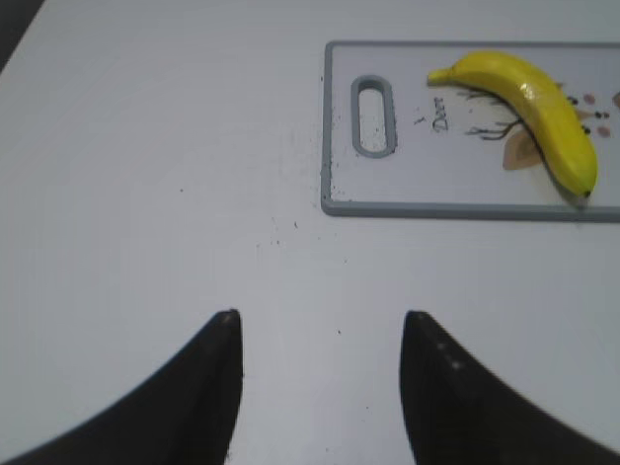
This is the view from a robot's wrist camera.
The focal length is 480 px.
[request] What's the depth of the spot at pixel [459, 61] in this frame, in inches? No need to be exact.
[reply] Looks like 18 in.
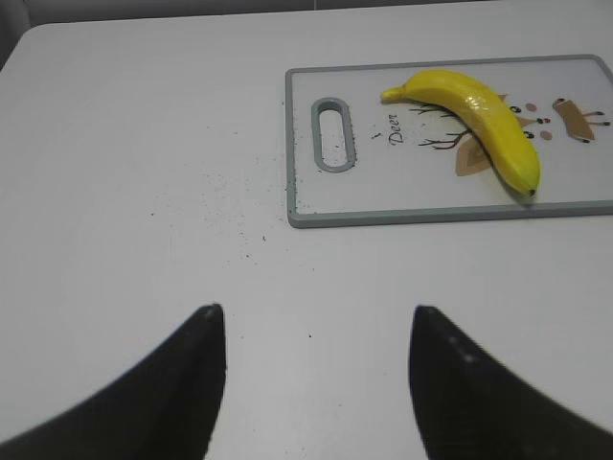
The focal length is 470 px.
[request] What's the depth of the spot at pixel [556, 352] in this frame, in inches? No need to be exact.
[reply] Looks like 13 in.
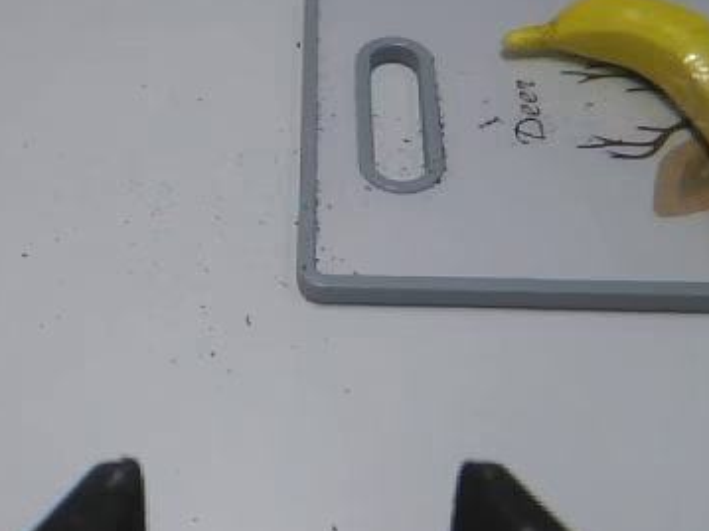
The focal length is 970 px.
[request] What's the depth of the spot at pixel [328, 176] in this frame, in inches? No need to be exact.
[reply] Looks like 18 in.
